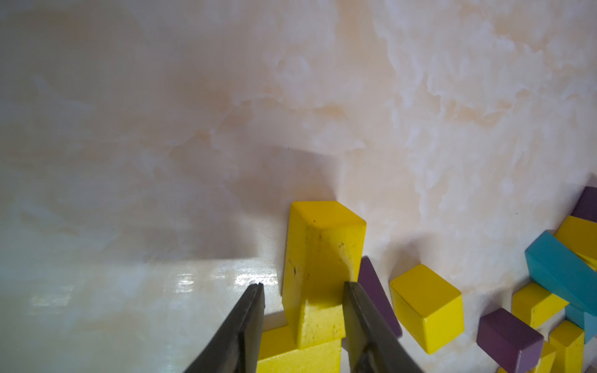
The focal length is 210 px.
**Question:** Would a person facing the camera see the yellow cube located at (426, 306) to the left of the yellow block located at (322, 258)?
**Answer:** yes

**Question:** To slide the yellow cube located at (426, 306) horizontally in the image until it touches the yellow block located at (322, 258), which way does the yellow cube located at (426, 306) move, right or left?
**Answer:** left

